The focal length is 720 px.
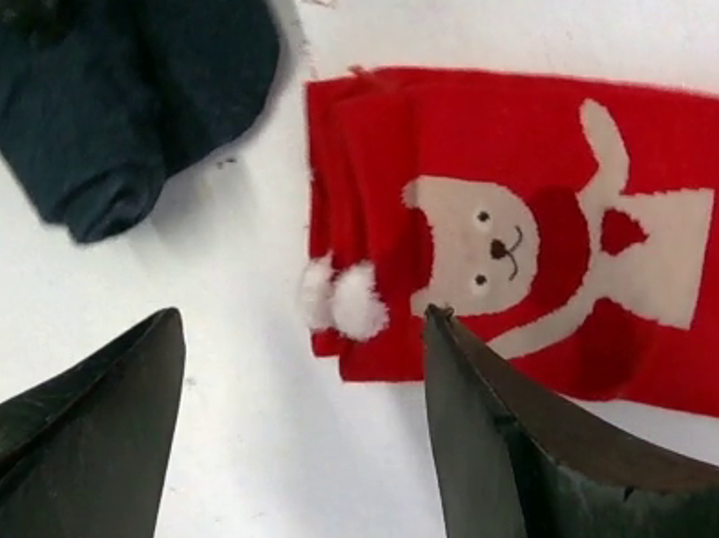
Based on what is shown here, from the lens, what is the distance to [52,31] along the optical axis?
0.560 feet

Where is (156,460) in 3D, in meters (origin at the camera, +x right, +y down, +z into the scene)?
(-0.036, 0.034, 0.127)

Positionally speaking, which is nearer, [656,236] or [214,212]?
[656,236]

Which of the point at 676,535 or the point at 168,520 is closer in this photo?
the point at 676,535

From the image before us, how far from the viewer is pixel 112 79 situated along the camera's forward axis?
17.4 centimetres

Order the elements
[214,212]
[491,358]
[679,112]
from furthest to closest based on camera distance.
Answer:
[214,212], [679,112], [491,358]

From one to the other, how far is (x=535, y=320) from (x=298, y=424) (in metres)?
0.085

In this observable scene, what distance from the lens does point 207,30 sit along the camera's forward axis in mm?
183

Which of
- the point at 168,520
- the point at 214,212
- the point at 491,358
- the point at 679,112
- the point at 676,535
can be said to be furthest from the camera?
the point at 168,520

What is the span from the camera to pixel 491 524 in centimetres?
8.9

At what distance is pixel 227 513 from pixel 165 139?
13.4 centimetres

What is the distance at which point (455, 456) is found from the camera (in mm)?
113

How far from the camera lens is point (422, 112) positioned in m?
0.178

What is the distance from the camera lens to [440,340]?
129mm

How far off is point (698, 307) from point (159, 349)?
0.132 m

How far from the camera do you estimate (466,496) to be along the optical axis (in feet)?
0.345

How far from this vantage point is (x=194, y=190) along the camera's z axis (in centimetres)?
21.0

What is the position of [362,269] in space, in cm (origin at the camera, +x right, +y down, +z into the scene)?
(0.0, 0.0, 18.1)

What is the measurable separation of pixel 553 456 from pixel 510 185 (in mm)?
115

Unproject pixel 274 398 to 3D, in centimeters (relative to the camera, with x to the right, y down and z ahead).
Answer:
(-2.7, 4.1, 23.0)

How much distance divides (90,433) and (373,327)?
101mm

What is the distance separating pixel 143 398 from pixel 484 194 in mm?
102

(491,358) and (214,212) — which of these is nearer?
(491,358)
